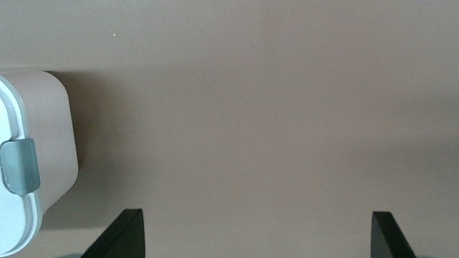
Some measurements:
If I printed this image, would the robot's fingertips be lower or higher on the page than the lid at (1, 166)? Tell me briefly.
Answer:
The robot's fingertips are lower in the image.
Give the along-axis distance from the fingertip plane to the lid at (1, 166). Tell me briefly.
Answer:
Roughly 271 millimetres ahead of the tips.
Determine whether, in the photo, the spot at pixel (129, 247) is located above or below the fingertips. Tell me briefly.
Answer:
In the photo, the spot at pixel (129, 247) is below the fingertips.
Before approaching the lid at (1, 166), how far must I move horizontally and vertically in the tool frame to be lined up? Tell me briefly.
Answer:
You'd move 314 millimetres to the left and 70 millimetres down.
